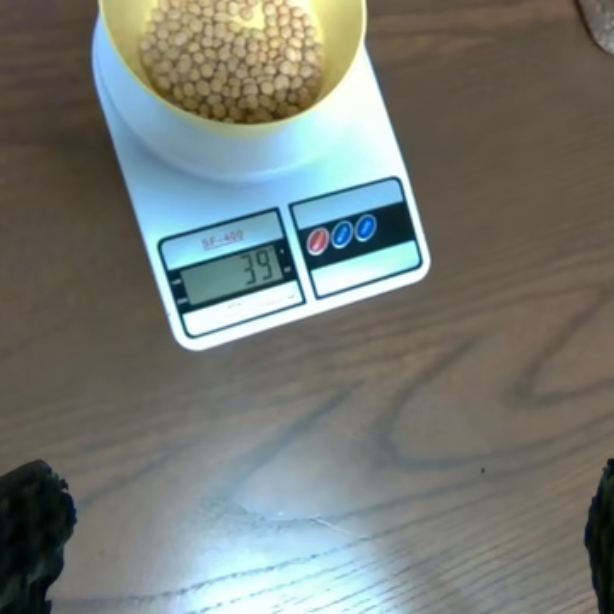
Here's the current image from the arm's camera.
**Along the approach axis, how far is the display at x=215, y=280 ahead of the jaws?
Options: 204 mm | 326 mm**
204 mm

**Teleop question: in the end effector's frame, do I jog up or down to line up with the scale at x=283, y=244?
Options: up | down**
down

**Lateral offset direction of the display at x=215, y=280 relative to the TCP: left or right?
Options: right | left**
left

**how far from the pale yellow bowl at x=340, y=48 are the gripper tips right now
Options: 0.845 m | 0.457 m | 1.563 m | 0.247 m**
0.247 m

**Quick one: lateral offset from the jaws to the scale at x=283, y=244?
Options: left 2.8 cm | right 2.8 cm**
left 2.8 cm

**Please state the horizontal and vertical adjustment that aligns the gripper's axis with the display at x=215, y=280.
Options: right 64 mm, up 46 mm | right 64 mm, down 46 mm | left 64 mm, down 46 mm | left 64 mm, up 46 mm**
left 64 mm, down 46 mm

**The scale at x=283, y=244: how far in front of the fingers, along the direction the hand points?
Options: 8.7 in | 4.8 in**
8.7 in

